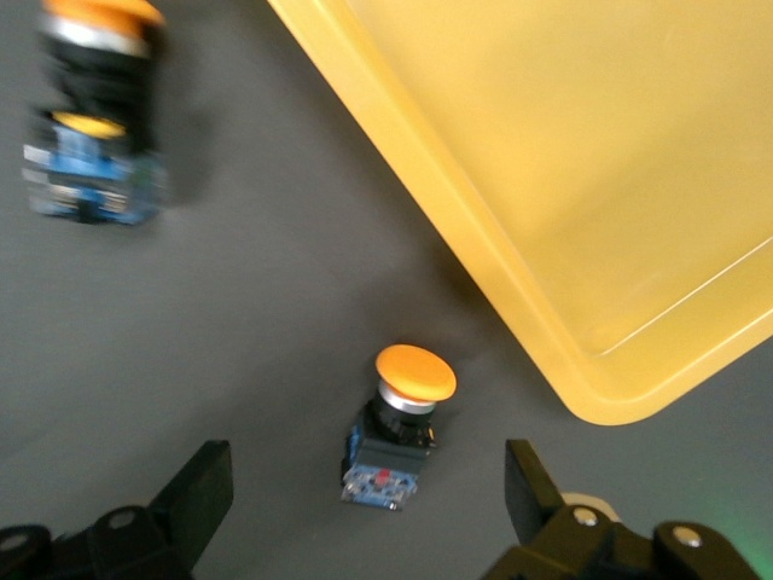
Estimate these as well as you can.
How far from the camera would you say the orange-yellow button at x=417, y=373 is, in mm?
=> I'd estimate 207 mm.
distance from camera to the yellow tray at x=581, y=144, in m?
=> Maybe 0.209 m.
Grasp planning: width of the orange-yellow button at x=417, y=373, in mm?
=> About 37 mm, judging by the image.
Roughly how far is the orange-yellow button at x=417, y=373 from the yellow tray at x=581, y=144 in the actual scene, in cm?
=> Roughly 12.7 cm in a straight line.
